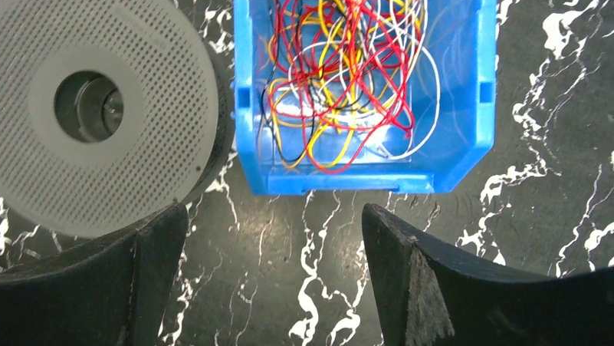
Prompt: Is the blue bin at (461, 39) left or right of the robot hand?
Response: Right.

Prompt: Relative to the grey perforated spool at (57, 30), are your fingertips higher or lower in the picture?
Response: Lower.

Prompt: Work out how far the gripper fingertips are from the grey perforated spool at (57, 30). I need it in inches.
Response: About 8.8 inches.

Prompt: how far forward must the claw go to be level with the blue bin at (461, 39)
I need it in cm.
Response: About 11.1 centimetres.

